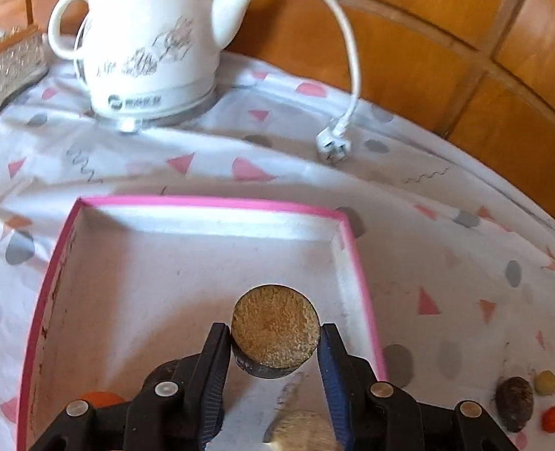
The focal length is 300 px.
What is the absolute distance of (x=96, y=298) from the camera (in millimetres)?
157

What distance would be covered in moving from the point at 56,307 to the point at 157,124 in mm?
203

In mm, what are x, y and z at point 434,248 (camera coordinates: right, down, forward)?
(143, 19, 250)

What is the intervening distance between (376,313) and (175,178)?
183 millimetres

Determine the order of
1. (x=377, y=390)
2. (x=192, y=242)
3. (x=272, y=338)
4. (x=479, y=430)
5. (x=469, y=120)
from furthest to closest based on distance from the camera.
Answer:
(x=469, y=120), (x=192, y=242), (x=272, y=338), (x=377, y=390), (x=479, y=430)

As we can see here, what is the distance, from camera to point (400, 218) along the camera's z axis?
0.813 feet

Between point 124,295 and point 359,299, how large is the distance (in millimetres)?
142

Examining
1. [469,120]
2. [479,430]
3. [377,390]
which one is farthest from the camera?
[469,120]

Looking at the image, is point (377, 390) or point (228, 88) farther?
point (228, 88)

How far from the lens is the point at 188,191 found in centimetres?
22.3

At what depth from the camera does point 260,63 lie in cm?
34.9

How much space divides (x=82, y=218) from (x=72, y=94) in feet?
0.810

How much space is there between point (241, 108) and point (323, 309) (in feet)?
0.791

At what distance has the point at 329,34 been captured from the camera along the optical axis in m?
0.308

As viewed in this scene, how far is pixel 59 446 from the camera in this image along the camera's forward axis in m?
0.043

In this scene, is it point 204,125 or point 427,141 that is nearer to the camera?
point 204,125

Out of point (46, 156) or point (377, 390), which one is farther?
point (46, 156)

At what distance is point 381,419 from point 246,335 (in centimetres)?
5.4

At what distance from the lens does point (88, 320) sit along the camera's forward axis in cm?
14.7

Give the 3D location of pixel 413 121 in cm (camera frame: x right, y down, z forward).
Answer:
(17.7, -13.9, 35.2)

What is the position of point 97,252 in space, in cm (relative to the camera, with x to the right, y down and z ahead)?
(-11.9, 1.6, 17.5)

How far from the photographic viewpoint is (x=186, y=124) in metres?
0.288

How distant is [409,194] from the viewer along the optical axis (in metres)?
0.257
